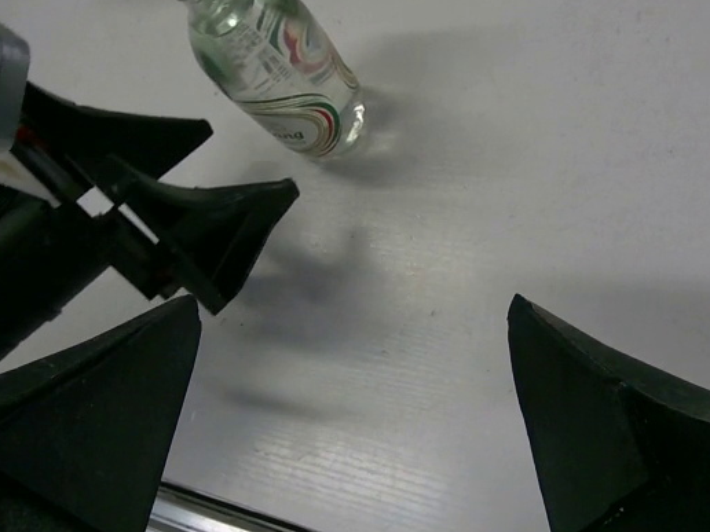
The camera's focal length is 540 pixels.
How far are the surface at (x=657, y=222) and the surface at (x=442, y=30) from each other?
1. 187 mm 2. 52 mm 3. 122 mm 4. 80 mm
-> 1
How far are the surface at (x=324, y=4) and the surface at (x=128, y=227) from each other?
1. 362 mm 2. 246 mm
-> 2
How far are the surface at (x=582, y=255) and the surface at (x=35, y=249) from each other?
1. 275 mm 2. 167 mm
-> 1
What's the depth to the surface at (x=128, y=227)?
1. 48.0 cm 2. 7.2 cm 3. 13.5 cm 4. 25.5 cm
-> 4
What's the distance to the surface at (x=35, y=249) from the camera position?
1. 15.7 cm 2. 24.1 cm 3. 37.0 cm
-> 2
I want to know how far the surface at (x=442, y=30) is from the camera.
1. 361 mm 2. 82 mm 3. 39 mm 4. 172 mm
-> 1
